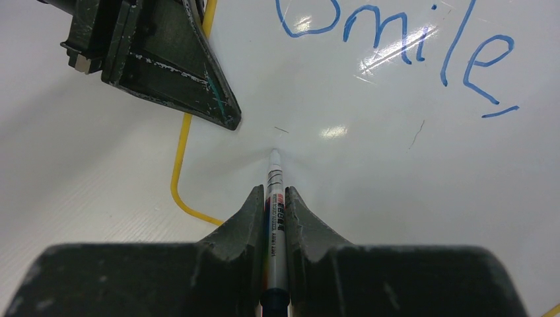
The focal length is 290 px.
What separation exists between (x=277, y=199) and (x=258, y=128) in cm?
8.9

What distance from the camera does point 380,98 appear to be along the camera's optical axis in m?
0.19

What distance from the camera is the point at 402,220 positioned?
0.751ft

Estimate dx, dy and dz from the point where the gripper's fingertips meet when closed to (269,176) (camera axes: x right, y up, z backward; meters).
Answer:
(-0.004, 0.007, -0.010)

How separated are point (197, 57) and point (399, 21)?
12.3 cm

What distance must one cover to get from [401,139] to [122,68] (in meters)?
0.18

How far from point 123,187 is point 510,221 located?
33.3cm

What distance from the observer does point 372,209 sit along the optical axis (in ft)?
0.75

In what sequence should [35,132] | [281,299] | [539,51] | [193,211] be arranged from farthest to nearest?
1. [35,132]
2. [193,211]
3. [539,51]
4. [281,299]

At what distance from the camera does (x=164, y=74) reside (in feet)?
0.59

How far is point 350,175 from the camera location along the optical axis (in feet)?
0.71

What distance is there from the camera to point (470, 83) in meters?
0.17

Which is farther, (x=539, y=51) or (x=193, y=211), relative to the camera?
(x=193, y=211)

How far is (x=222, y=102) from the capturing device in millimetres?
194

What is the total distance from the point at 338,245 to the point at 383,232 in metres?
0.18

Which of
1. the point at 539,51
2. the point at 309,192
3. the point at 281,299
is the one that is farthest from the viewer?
the point at 309,192

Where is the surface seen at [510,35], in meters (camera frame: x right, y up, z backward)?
(0.131, 0.070, -0.160)

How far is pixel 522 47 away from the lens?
0.16m

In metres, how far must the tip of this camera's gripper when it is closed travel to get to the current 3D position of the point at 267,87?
0.08

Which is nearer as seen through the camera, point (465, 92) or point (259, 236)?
point (259, 236)

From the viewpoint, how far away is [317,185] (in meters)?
0.22

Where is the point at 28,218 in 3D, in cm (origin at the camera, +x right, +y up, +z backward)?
(-22.1, -5.3, -25.0)

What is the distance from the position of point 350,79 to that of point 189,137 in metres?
0.12

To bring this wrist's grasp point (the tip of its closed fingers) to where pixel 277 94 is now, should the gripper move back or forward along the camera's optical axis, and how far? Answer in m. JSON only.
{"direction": "forward", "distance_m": 0.046}

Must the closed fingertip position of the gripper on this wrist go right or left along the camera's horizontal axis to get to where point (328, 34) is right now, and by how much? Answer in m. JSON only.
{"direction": "right", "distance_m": 0.032}

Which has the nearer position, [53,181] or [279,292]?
[279,292]

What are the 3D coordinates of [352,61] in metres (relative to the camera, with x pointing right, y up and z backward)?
(0.047, 0.062, -0.179)
